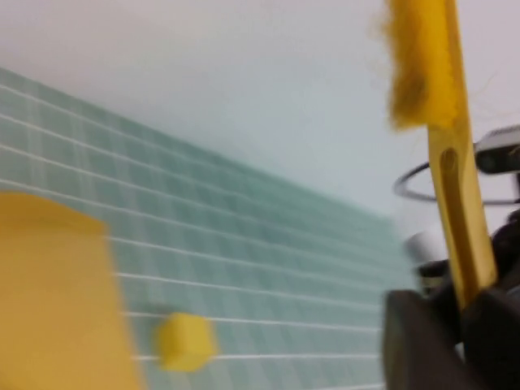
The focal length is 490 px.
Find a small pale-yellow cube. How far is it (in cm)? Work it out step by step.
Position in the image: (184, 337)
Endpoints: (156, 348), (214, 336)
Size in pixels = √((214 − 156)² + (348 − 336)²) = 59 px
Physical size ≈ 5.2 cm
Distance from the camera = focal length × physical size / size in pixels = 490 × 5.2 / 59 = 43.2 cm
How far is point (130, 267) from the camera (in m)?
0.480
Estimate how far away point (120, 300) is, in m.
0.446
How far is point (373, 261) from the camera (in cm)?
88.3
